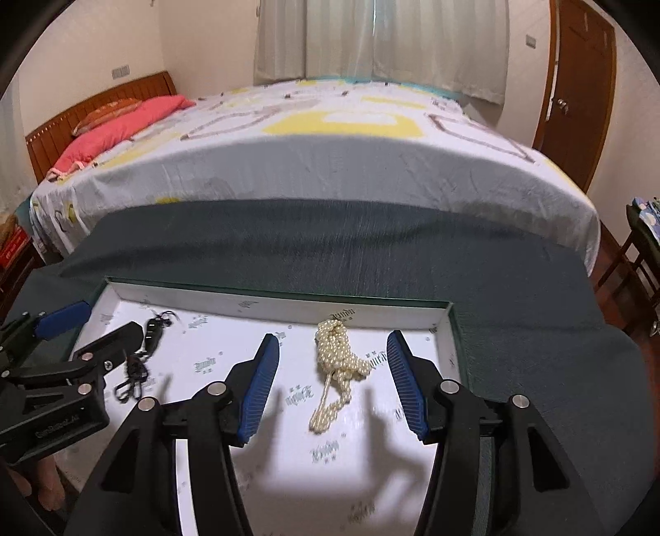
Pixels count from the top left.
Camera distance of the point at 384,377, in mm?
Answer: Approximately 165mm.
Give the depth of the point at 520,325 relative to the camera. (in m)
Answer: Maybe 0.196m.
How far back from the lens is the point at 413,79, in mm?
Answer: The point at 413,79 sits about 1148mm away.
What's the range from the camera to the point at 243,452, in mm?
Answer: Somewhere near 128mm.
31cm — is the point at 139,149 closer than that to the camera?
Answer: no
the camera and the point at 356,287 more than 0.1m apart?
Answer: yes
